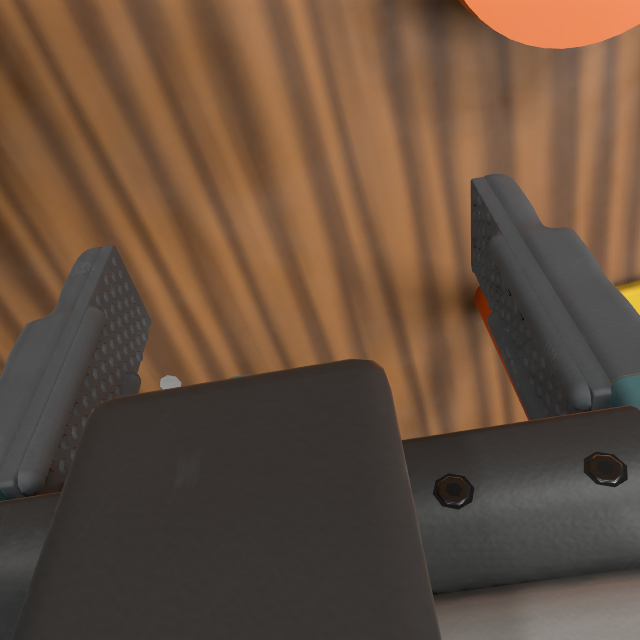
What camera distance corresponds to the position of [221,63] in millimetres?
259

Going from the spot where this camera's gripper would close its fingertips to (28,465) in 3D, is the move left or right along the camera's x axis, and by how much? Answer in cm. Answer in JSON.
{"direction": "left", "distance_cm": 4.4}

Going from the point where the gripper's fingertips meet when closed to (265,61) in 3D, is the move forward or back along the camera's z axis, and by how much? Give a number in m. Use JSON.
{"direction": "forward", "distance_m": 0.103}

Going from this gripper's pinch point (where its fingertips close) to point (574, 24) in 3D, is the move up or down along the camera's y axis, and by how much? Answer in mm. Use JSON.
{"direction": "up", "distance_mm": 92}

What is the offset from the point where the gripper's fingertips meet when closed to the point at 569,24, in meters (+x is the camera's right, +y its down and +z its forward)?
(0.099, -0.092, 0.053)

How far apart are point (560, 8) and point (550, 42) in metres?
0.01

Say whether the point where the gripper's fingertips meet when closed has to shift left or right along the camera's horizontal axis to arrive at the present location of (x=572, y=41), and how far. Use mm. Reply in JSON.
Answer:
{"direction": "right", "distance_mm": 101}

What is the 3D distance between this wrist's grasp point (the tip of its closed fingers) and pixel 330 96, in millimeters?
144

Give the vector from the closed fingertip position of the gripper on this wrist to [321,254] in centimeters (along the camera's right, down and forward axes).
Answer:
(0.7, -1.9, 16.6)

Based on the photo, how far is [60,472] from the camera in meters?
0.11

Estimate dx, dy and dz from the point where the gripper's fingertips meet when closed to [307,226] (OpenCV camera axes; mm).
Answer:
(-1, -34, 155)

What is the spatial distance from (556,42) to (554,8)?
1.2 cm

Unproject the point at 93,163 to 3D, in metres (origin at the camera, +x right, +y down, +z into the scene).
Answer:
(-0.114, -0.079, 0.285)

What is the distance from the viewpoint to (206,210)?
0.30m

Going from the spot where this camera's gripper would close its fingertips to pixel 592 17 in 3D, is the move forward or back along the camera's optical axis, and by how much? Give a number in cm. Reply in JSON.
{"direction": "forward", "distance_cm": 5.2}

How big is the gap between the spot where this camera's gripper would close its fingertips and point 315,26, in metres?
0.15

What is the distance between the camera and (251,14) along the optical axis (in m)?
0.25

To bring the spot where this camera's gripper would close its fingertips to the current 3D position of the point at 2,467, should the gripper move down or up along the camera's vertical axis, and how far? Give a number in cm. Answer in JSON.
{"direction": "down", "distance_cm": 4.3}

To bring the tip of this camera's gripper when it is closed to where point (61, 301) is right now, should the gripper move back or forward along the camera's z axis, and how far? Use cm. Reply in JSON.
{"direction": "back", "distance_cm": 2.3}

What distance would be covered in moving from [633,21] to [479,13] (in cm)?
5.9
